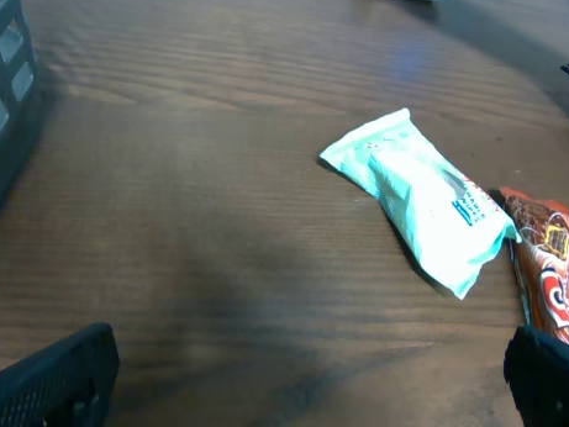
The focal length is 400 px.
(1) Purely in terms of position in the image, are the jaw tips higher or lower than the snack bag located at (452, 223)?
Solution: lower
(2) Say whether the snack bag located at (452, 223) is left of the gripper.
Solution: no
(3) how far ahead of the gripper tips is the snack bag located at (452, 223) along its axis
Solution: around 13.0 cm
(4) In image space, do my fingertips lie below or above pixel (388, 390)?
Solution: above
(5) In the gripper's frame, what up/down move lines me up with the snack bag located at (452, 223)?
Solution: down 3.8 cm
